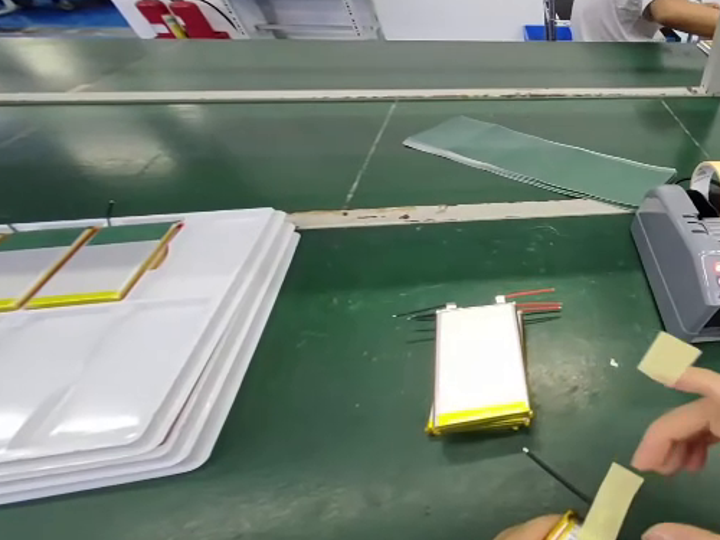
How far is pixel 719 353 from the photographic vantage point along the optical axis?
0.318 meters

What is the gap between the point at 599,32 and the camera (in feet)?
3.671

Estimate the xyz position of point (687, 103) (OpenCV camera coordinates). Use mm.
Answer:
(614, -443, 715)

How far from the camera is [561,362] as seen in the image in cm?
38.6

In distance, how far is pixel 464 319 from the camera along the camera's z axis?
39.2cm

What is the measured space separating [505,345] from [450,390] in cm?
5.6

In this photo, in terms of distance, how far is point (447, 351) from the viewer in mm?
374

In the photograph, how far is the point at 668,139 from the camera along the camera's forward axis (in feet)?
2.863

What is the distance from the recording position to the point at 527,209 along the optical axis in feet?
1.786

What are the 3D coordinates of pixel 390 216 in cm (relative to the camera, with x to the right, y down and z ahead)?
(3.1, -8.5, 59.8)

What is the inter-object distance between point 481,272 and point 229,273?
0.226 m

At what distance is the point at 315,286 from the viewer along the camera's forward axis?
54.6 cm

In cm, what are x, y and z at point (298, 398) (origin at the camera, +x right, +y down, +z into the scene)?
(-3.7, 13.2, 45.1)

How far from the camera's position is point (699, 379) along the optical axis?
167 mm
